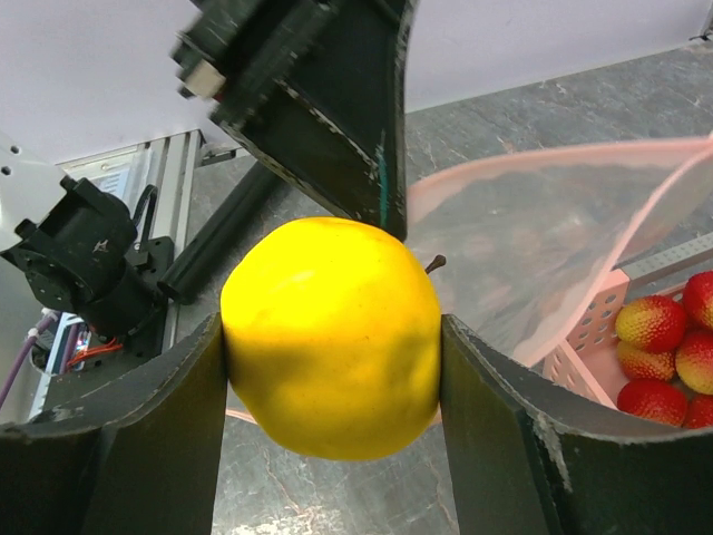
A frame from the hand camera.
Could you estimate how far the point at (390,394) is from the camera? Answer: ~12.4 centimeters
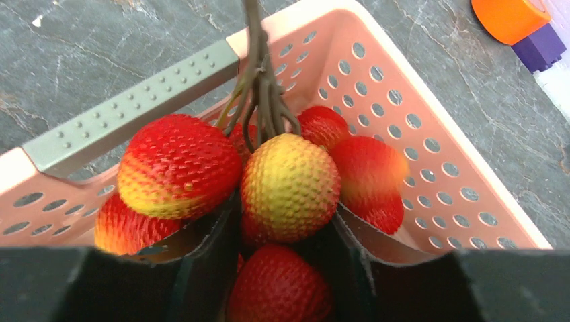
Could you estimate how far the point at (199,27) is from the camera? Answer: ~20.4 centimeters
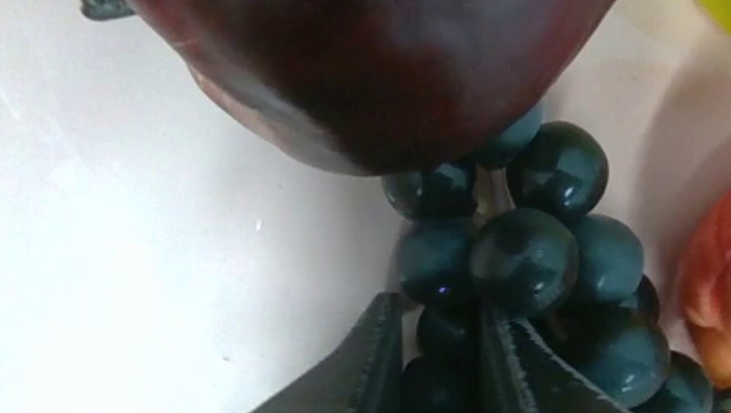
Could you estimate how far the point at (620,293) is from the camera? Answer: ~12.0 centimeters
